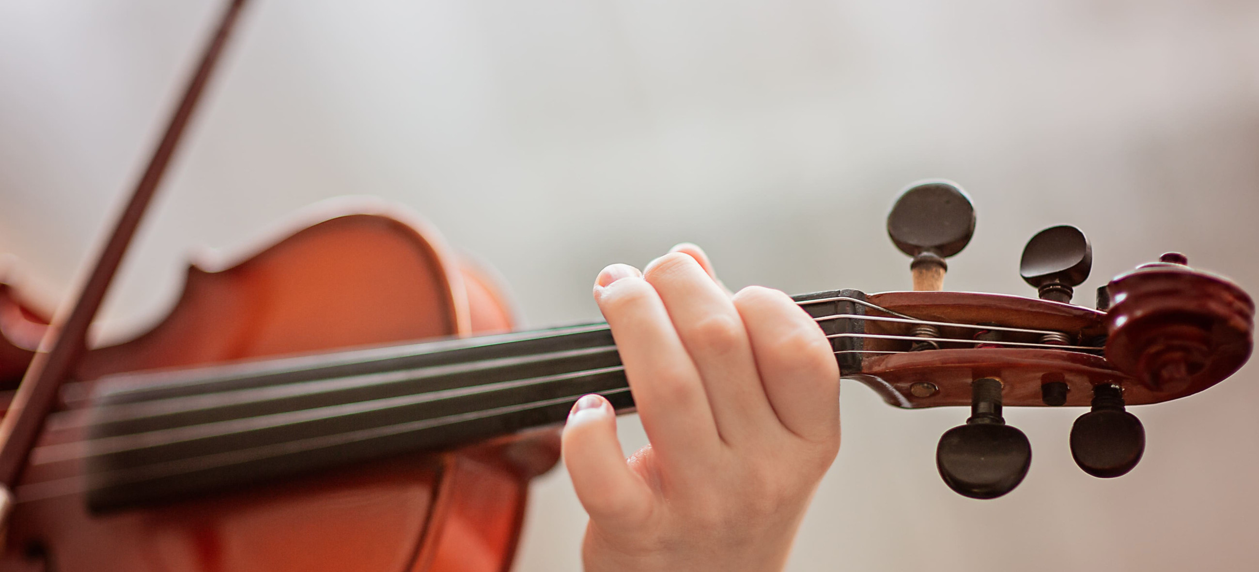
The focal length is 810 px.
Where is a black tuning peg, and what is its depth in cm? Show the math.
Position in the image: (984, 449)
Edge pixels: (978, 498), (990, 378)
Span in the image = sqrt((990 - 978)**2 + (498 - 378)**2) = 121 px
Real span ~ 3.3 cm
Distance from the camera = focal length * real span / span in the image = 810 * 3.3 / 121 = 22.1 cm
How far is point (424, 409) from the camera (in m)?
0.283
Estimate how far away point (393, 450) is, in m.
0.278
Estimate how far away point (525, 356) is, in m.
0.284
